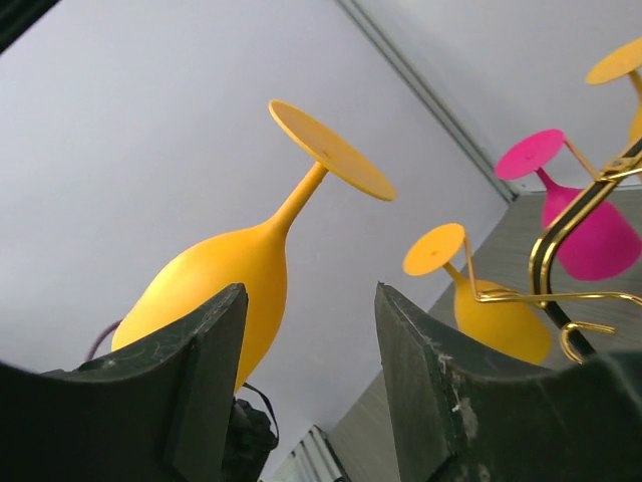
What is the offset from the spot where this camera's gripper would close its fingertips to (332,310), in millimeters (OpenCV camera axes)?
(40, 127, 731)

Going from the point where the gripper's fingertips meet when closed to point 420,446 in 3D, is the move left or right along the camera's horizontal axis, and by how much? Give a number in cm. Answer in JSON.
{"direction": "right", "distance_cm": 2.6}

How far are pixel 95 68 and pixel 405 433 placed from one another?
841 millimetres

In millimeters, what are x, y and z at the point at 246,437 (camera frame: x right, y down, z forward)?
(-71, 197, 404)

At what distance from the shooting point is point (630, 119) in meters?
0.610

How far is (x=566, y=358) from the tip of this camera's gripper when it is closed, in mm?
556

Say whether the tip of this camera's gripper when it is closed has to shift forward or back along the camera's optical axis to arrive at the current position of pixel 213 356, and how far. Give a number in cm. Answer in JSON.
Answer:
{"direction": "back", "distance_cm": 4.7}

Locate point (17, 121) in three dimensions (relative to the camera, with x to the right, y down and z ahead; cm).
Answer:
(-53.1, -22.2, 69.5)

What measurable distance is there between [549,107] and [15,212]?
979mm

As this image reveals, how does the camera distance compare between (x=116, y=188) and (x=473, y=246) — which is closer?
(x=116, y=188)

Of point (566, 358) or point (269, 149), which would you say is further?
point (269, 149)

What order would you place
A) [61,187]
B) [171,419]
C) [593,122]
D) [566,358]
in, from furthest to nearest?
1. [61,187]
2. [593,122]
3. [566,358]
4. [171,419]

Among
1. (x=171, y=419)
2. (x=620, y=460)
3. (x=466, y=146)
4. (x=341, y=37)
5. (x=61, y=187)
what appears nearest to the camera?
(x=620, y=460)

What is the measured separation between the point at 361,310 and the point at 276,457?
37.8 centimetres

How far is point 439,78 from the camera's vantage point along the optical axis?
32.84 inches

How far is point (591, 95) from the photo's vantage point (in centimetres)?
62.5

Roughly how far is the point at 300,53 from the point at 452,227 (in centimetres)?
57.7

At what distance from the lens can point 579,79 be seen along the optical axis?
617 millimetres

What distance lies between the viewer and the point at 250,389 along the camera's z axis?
809 millimetres

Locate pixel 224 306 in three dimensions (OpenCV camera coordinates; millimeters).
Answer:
(-27, 18, 117)

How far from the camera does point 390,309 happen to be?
0.121 m

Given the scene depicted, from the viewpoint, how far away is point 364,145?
0.870 m

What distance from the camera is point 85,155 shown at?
72.7cm

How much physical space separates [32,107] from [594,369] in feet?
2.916

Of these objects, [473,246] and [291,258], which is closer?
[291,258]

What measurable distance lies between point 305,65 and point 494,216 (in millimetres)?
574

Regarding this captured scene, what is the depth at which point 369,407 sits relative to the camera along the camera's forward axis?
2.627 feet
